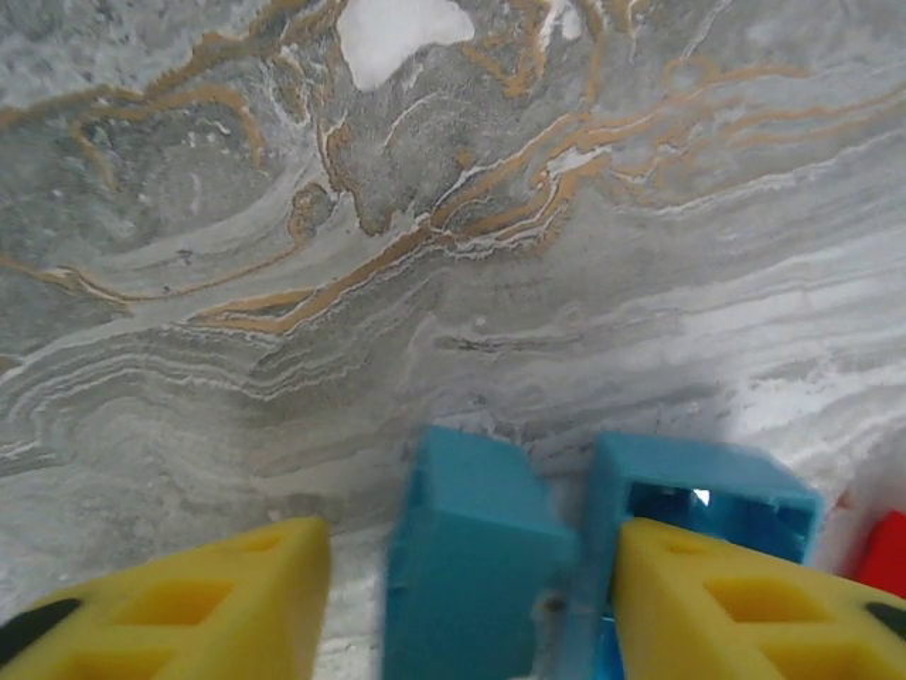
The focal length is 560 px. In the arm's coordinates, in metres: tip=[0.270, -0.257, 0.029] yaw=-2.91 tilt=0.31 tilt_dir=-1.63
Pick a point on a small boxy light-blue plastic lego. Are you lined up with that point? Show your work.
Small boxy light-blue plastic lego: at (474, 531)
Going straight down, the gripper lands at: (467, 550)
Gap right in the picture ≈ 0.000 m
Gap up in the picture ≈ 0.012 m
Picture right, in the arm's axes = (cos(yaw), sin(yaw)) = (cos(-2.91), sin(-2.91)) = (-0.973, -0.230)
Picture up, in the arm's axes = (-sin(yaw), cos(yaw)) = (0.230, -0.973)
Move = gap right * picture right + gap up * picture up = 0.000 * (-0.973, -0.230) + 0.012 * (0.230, -0.973) = (0.003, -0.012) m
New position = tip + move = (0.270, -0.257) + (0.003, -0.012) = (0.273, -0.269) m
Length of the move = sqrt(0.003^2 + (-0.012)^2) = 0.012 m
Lined up (within 0.02 m)? 0.012 < 0.02, so yes
